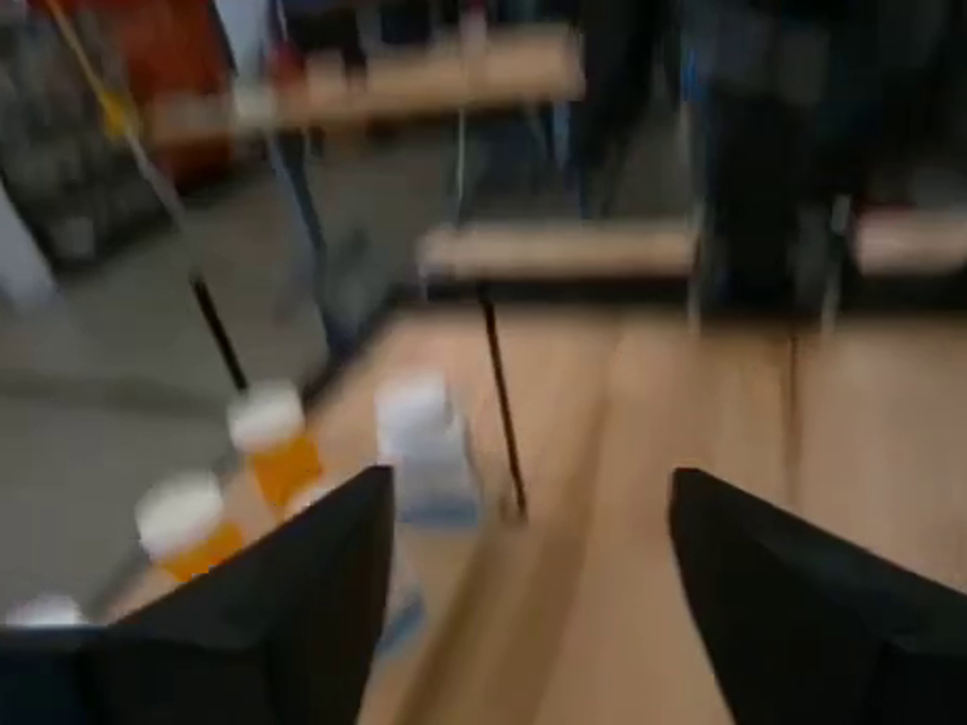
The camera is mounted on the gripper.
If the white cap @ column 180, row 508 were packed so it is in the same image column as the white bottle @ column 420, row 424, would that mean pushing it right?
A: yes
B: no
A
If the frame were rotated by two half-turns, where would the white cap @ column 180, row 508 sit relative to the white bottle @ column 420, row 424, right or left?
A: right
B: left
B
